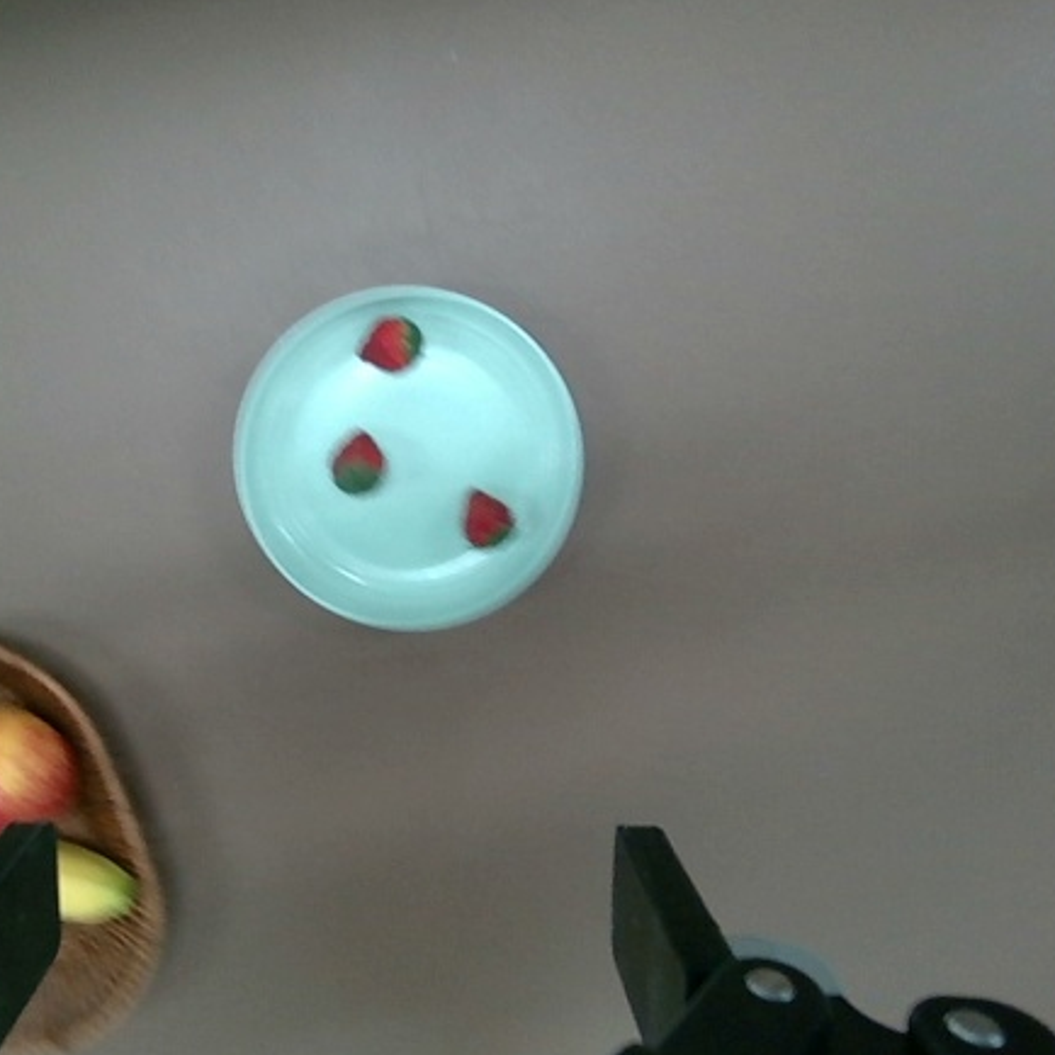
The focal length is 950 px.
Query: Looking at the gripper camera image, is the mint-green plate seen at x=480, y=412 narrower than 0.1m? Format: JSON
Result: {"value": false}
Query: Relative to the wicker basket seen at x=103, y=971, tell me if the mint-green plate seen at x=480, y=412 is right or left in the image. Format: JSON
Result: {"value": "right"}
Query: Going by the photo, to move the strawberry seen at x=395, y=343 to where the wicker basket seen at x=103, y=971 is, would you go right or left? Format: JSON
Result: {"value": "left"}
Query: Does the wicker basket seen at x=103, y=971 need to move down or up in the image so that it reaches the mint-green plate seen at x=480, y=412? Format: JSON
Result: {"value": "up"}
